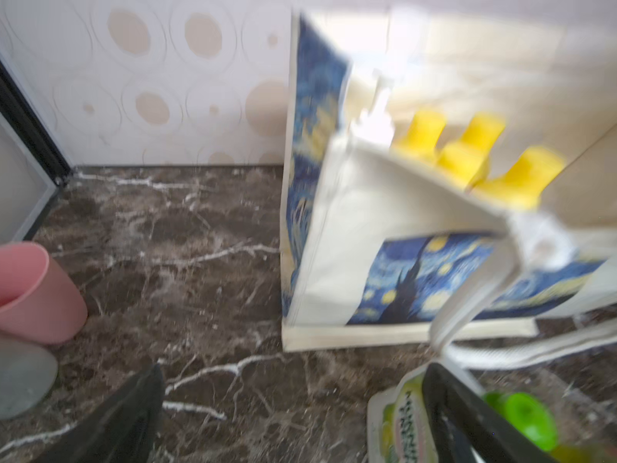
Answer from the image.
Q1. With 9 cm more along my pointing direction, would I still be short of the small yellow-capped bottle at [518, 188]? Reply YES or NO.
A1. YES

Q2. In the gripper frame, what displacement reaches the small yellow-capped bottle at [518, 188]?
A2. 17.7 cm to the right / 2.4 cm up / 13.2 cm forward

